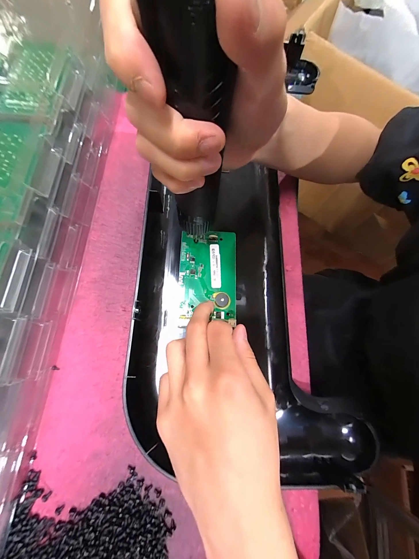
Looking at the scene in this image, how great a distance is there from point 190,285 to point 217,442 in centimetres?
14.1

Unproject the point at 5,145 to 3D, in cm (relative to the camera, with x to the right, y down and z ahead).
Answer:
(-19.4, -12.7, 22.1)

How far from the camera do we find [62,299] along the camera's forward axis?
0.24 m

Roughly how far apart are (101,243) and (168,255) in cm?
7.7

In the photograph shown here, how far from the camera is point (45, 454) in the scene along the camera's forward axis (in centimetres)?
19.9

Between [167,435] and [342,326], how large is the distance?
1.037 feet

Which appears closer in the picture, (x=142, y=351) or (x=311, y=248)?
(x=142, y=351)

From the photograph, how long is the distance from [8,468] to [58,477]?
0.04 meters

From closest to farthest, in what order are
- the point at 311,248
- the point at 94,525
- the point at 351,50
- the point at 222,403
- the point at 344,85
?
1. the point at 222,403
2. the point at 94,525
3. the point at 344,85
4. the point at 351,50
5. the point at 311,248

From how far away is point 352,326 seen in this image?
0.35m

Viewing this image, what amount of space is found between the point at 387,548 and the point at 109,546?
100.7 cm

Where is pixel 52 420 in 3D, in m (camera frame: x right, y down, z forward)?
(-0.139, 0.125, 0.206)

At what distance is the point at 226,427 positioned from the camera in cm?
14.4

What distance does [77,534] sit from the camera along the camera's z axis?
181 millimetres

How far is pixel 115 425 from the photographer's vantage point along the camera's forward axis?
0.684 ft

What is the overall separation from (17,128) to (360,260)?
2.227ft

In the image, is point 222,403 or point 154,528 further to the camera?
point 154,528

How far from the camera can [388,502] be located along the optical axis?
0.76 m

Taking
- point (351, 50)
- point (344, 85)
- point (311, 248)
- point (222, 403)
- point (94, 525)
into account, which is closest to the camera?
point (222, 403)

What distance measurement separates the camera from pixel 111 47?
0.09 meters

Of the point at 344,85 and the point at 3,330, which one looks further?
the point at 344,85

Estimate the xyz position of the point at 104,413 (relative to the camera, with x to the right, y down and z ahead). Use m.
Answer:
(-0.095, 0.121, 0.210)

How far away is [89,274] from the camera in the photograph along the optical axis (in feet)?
0.81
